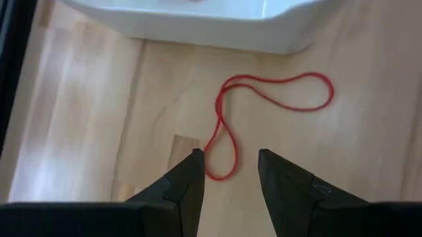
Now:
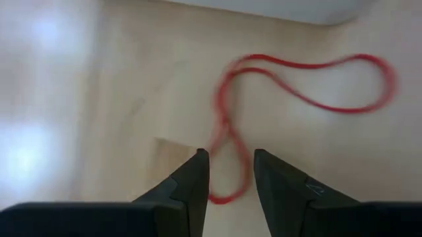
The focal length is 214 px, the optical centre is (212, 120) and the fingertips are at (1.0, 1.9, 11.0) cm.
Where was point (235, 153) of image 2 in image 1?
[230, 142]
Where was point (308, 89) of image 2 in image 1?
[278, 96]
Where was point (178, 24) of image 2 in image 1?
[190, 57]
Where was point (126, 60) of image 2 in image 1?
[156, 80]
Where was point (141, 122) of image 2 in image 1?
[164, 123]
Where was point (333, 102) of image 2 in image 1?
[295, 104]
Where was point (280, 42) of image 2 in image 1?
[258, 66]
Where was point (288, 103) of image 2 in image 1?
[264, 106]
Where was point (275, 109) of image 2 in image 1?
[256, 111]
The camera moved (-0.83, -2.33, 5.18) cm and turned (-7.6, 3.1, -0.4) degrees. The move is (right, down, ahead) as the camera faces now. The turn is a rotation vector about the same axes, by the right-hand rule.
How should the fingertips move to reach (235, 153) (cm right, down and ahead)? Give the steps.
Same point in image 1: (230, 142)
Lens distortion: small
Without the rotation = (230, 142) rotated by (7.6, -3.1, 0.4) degrees = (218, 114)
Disparity in y = 114 - 153 = -39 px
Pixels from centre = 114 - 120 = -6 px
Depth = (focal length * move down - pixels from centre * move ahead) / disparity = (214 * (-2.33) - (-6) * 5.18) / (-39) = (-498.62 - (-31.08)) / (-39) = -467.54 / (-39) = 12.0 cm
Right of the camera = (x - centre x) * depth / focal length = (235 - 212) * 12.0 / 214 = 1.3 cm
Down from the camera = (y - centre y) * depth / focal length = (153 - 120) * 12.0 / 214 = 1.9 cm
From the fingertips = (right, down, depth) - fingertips = (1.3, 1.9, 12.0) - (1.0, 1.9, 11.0) = (0.3, 0.0, 1.0) cm
Between the fingers? maybe
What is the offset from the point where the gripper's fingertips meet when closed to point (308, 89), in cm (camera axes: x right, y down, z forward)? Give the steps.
Same point in image 1: (278, 96)
Lens distortion: small
Without the rotation = (278, 96) rotated by (7.6, -3.1, 0.4) degrees = (267, 68)
Disparity in x = 267 - 308 = -41 px
Pixels from centre = 267 - 212 = 55 px
Depth = (focal length * move right - pixels from centre * move ahead) / disparity = (214 * (-0.83) - 55 * 5.18) / (-41) = (-177.62 - 284.9) / (-41) = -462.52 / (-41) = 11.3 cm
Right of the camera = (x - centre x) * depth / focal length = (308 - 212) * 11.3 / 214 = 5.1 cm
Down from the camera = (y - centre y) * depth / focal length = (89 - 120) * 11.3 / 214 = -1.6 cm
From the fingertips = (right, down, depth) - fingertips = (5.1, -1.6, 11.3) - (1.0, 1.9, 11.0) = (4.1, -3.5, 0.3) cm
Between the fingers? no
